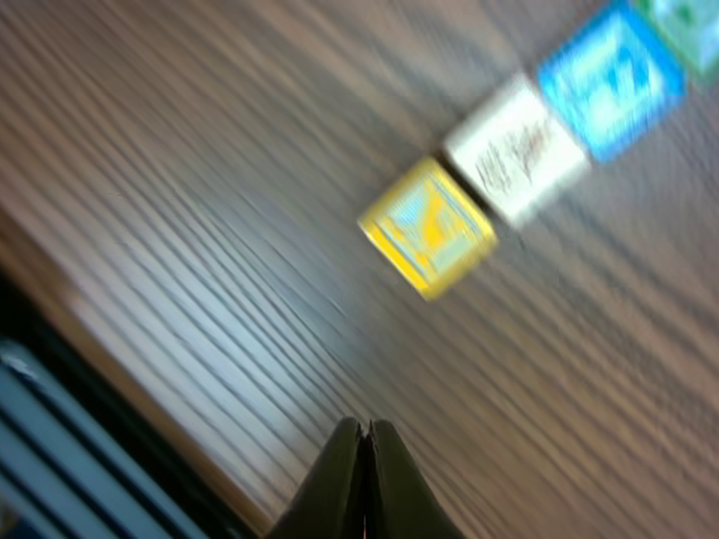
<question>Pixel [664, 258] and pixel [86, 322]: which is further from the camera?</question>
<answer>Farther: pixel [86, 322]</answer>
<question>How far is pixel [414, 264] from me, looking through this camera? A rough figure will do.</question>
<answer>About 6 in.</answer>
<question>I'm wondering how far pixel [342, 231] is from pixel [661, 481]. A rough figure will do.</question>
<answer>roughly 6 in</answer>
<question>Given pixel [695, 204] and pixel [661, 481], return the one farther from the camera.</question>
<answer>Pixel [661, 481] is the more distant one.</answer>
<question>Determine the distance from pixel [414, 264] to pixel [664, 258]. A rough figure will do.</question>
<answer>Around 4 in, point to point.</answer>
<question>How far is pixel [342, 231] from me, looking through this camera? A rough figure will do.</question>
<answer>Around 7 in.</answer>
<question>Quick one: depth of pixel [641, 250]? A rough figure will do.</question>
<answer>Estimated at 7 in.</answer>
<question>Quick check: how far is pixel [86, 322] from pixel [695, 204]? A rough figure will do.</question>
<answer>It comes to 9 in.</answer>
